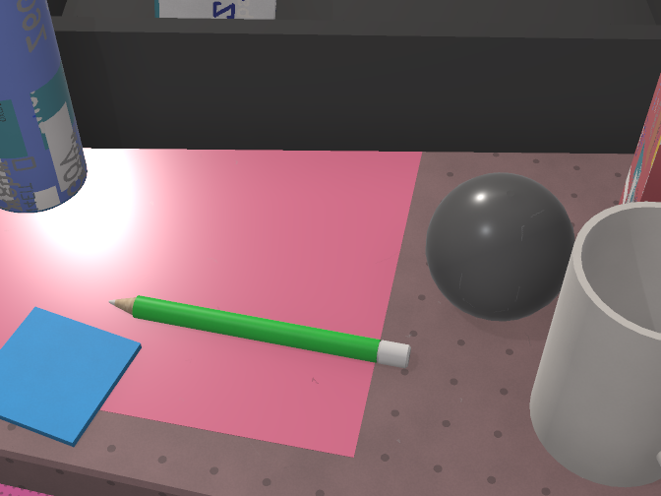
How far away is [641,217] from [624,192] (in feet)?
0.36

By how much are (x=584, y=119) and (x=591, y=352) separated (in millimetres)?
201

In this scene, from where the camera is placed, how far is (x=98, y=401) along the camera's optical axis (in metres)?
0.41

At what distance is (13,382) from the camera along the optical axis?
0.41 metres

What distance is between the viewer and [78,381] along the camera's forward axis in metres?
0.41

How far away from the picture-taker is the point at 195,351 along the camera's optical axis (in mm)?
427

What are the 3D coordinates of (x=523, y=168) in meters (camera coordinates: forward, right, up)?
(0.512, 0.104, 0.043)

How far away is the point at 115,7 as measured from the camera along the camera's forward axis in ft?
1.99

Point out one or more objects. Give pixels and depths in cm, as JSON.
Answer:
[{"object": "tile", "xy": [52, 376], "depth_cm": 41.3}, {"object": "pen", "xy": [267, 331], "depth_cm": 42.3}, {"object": "mug", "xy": [639, 378], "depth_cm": 33.0}, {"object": "ball", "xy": [500, 246], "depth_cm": 39.4}]

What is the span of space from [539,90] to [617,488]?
0.21m

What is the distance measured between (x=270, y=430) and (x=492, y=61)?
0.21 m

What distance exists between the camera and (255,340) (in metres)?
0.43

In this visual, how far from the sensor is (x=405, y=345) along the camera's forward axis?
1.369 ft

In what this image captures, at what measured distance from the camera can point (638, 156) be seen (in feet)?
1.42

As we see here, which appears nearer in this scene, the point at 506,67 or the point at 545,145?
the point at 506,67

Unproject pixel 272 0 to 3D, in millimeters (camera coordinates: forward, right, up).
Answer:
(502, -30, 130)
